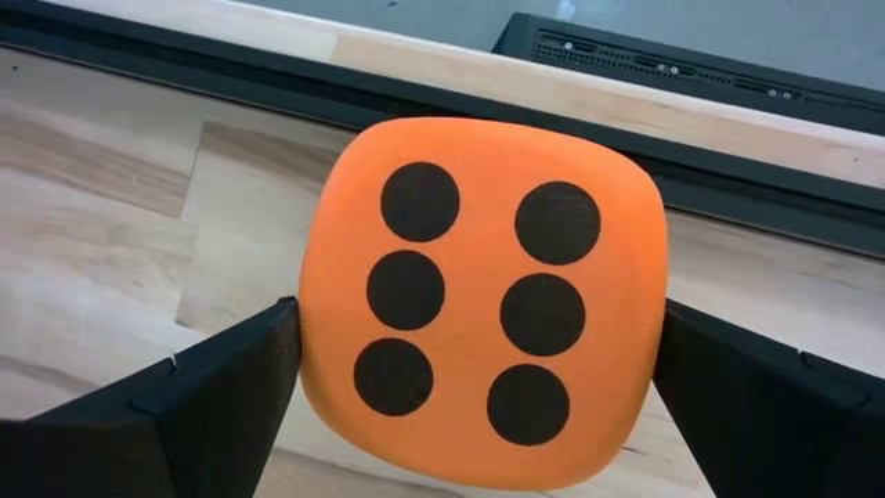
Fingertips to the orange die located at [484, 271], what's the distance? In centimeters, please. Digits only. 1.9
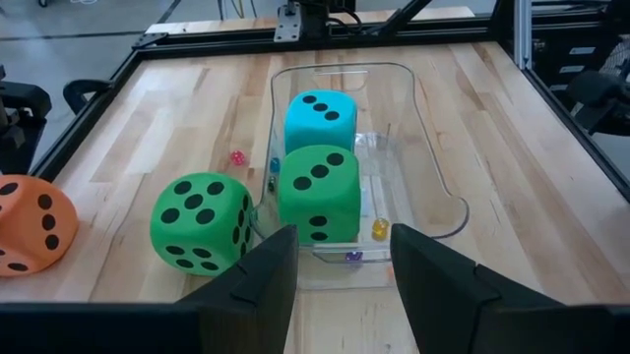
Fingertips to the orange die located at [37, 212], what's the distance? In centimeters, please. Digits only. 36.3
